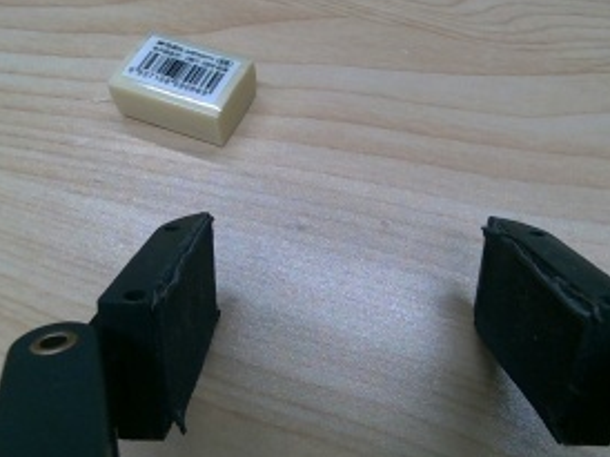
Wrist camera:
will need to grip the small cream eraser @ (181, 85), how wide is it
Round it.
Approximately 1 in.
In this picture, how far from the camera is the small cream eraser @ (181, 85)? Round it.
5 in.
